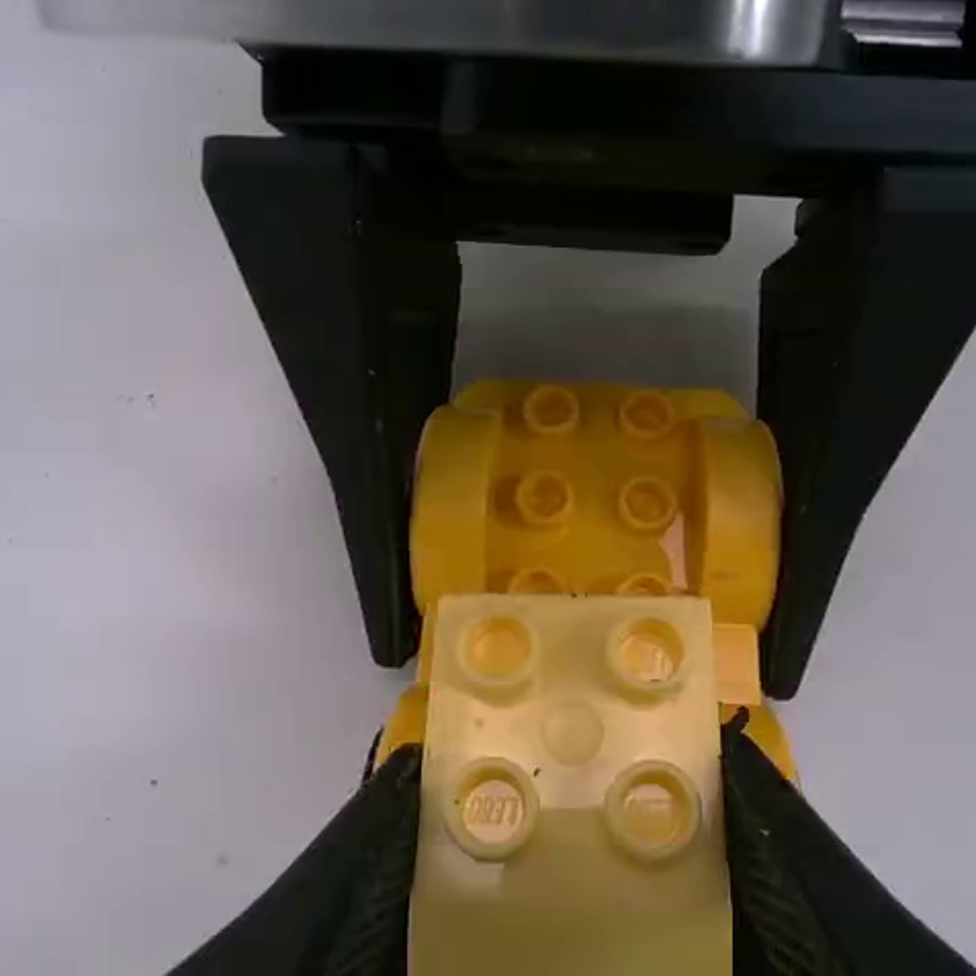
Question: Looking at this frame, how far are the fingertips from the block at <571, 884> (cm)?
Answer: 1.6 cm

